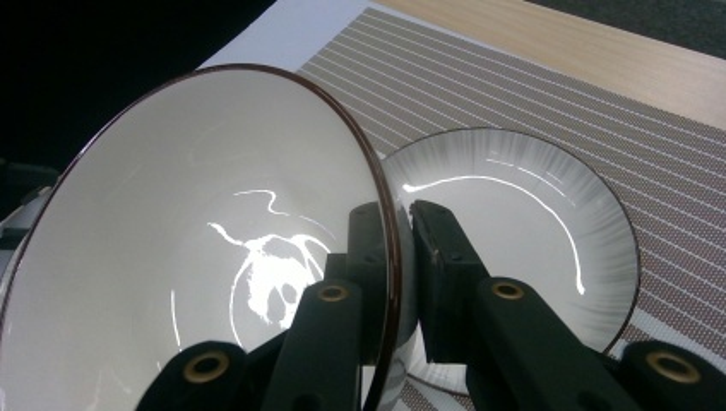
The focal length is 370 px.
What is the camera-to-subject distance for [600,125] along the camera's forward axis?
292mm

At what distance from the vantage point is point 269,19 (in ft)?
1.553

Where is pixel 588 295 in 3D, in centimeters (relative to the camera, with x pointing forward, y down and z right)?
(22.4, 5.4, 13.8)

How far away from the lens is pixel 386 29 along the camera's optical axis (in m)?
0.410

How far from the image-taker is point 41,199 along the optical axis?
41.2 centimetres

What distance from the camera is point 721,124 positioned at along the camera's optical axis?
0.956 ft

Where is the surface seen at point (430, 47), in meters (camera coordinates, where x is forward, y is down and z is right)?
(0.380, -0.164, 0.071)

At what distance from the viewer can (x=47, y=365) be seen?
0.131 m

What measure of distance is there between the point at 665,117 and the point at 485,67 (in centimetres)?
14.8

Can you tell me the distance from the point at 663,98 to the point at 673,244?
0.150 metres

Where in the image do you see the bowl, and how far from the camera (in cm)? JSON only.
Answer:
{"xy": [196, 249], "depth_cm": 17.5}

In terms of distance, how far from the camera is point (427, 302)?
0.264ft

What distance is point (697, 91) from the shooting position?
12.19 inches

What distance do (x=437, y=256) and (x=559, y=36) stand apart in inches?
15.57

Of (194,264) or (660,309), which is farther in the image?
(660,309)

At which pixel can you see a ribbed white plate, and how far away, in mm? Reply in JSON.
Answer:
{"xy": [533, 225], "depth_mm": 259}

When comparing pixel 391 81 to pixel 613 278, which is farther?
pixel 391 81

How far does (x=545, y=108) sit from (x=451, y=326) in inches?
11.51

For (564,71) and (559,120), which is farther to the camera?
(564,71)
